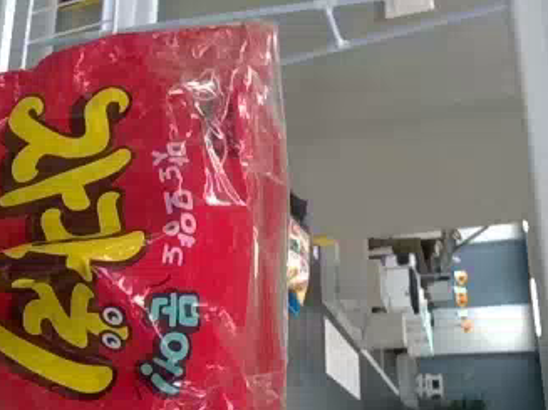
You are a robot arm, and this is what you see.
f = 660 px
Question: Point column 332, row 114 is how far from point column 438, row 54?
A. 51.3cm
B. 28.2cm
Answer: B. 28.2cm

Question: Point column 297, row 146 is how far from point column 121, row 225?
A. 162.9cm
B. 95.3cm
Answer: A. 162.9cm

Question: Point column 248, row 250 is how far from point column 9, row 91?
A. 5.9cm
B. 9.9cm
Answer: B. 9.9cm

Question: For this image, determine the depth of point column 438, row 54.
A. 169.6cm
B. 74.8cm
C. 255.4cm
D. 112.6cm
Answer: A. 169.6cm

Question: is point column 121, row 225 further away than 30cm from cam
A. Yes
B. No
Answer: B. No

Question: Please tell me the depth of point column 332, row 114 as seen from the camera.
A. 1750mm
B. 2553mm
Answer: A. 1750mm

